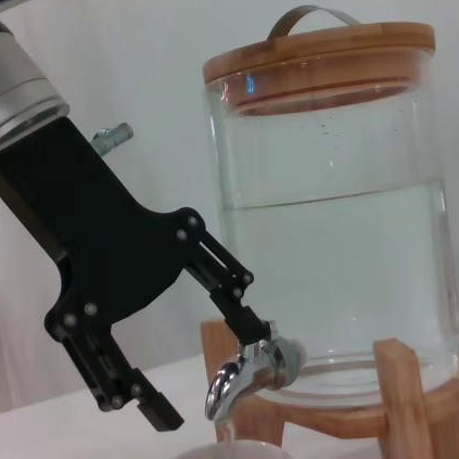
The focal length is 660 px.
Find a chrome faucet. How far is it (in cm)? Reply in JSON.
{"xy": [245, 368], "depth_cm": 39.1}
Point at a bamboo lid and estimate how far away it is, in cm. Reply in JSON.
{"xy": [318, 62], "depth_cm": 37.9}
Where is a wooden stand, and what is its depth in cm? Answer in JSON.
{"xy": [398, 395], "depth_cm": 36.1}
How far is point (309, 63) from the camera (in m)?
0.380
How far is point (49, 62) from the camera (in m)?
1.288
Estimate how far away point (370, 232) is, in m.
0.390
